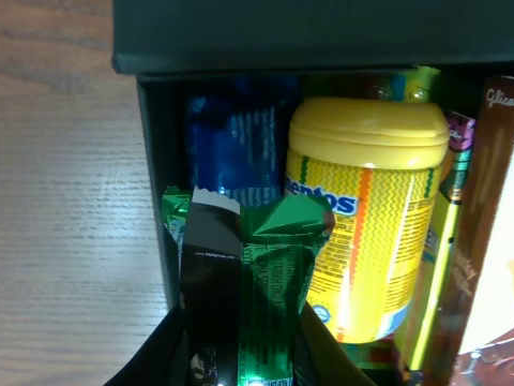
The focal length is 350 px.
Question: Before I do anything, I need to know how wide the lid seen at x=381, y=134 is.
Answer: 22 mm

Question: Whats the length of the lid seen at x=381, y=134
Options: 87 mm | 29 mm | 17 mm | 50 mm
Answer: 50 mm

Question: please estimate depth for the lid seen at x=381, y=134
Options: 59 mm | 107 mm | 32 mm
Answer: 107 mm

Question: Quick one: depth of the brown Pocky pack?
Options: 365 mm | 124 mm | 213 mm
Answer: 124 mm

